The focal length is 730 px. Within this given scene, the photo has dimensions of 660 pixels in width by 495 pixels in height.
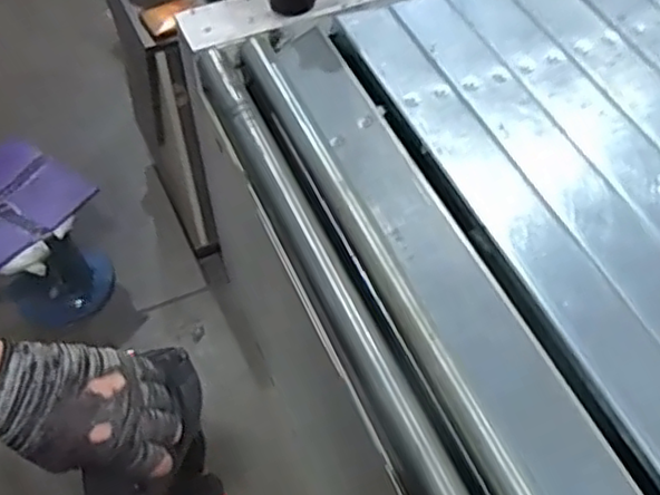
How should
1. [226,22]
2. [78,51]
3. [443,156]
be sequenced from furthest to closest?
[78,51] > [226,22] > [443,156]

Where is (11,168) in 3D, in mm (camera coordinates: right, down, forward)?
(-656, -160, 1511)

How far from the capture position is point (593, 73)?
3.741 ft

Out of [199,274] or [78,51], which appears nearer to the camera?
[199,274]

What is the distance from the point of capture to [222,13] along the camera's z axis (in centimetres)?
121.0

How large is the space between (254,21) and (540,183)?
0.528 meters

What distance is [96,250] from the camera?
175.5 cm

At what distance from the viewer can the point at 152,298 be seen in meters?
1.714

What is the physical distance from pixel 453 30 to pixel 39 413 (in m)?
0.935

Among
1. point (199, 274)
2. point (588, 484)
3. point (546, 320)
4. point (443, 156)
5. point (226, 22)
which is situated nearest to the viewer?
point (588, 484)

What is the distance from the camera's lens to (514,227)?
37.92 inches

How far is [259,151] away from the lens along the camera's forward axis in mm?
1020

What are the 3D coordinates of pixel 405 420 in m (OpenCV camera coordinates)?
(0.083, 0.190, 0.788)

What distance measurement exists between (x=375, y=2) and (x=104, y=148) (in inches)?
37.69

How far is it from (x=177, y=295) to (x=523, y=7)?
3.199 ft

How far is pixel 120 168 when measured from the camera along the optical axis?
6.166ft

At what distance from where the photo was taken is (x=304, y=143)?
1039mm

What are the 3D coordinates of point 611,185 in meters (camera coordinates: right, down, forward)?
(0.383, -0.083, 1.002)

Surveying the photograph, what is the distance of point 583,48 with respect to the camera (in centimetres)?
116.8

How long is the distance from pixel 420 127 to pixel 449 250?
8.04 inches

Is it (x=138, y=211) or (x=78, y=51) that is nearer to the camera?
(x=138, y=211)

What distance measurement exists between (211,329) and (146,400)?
118.0cm
